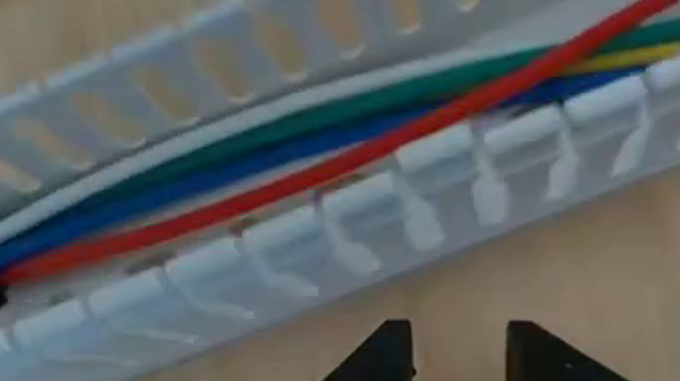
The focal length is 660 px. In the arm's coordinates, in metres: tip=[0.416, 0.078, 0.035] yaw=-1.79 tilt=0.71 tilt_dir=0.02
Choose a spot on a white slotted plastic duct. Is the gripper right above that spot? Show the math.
White slotted plastic duct: pixel (424, 188)
Where the gripper would land: (486, 373)
Gap right in the image ≈ -0.005 m
Gap up in the image ≈ 0.023 m
Image right, in the arm's axes = (cos(yaw), sin(yaw)) = (cos(-1.79), sin(-1.79)) = (-0.217, -0.976)
Image up, in the arm's axes = (-sin(yaw), cos(yaw)) = (0.976, -0.217)
Move = gap right · image right + gap up · image up = -0.005 · (-0.217, -0.976) + 0.023 · (0.976, -0.217) = (0.024, 0.000) m
Goal = tip + move = (0.416, 0.078) + (0.024, 0.000) = (0.440, 0.078) m
Length of the move = √(0.024² + 0.000²) = 0.024 m
Lined up (within 0.02 m)? 0.024 ≥ 0.02, so no
